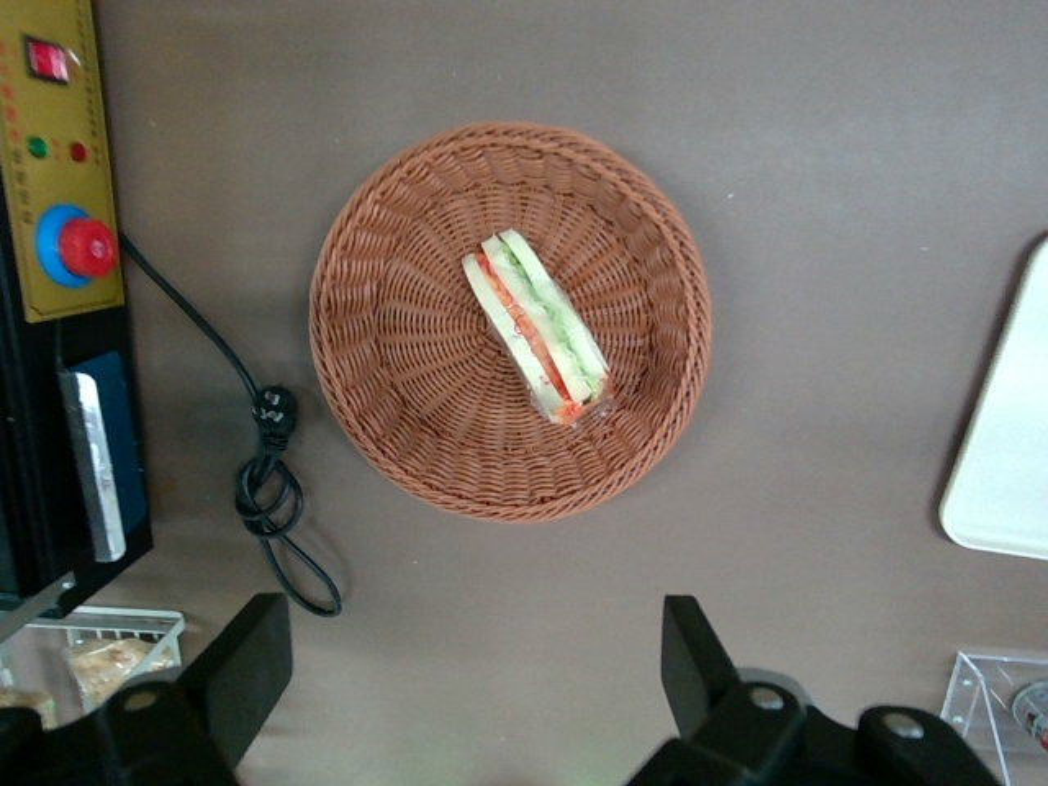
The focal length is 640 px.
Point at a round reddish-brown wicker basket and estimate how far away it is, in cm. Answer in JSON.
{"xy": [408, 408], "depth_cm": 52.7}
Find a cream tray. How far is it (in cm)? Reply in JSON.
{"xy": [1007, 474], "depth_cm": 51.0}
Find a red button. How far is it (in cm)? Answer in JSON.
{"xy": [81, 246], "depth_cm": 44.3}
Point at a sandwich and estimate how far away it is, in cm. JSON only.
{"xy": [539, 329], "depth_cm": 41.6}
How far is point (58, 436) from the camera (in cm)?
45.7
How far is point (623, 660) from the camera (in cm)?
60.0
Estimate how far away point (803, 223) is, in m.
0.474
